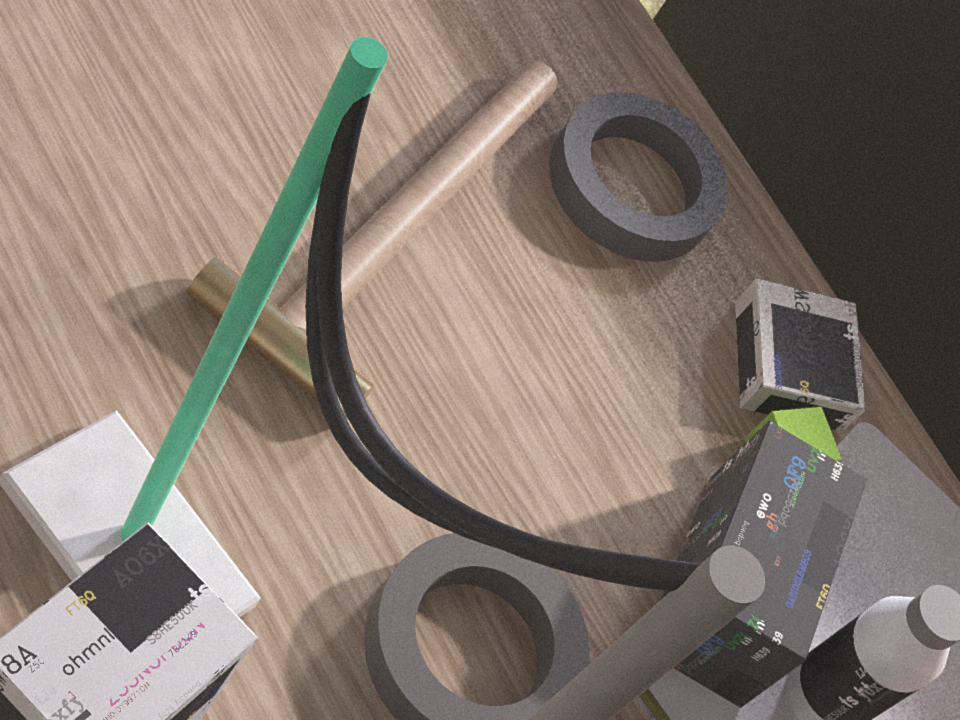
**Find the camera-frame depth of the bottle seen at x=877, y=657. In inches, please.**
roughly 37.4 inches

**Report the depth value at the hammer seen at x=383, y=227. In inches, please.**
roughly 41.4 inches

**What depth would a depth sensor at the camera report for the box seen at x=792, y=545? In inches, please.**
roughly 38.6 inches

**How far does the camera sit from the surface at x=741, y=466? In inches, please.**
roughly 40.1 inches

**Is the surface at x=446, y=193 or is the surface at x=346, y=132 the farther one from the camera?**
the surface at x=446, y=193

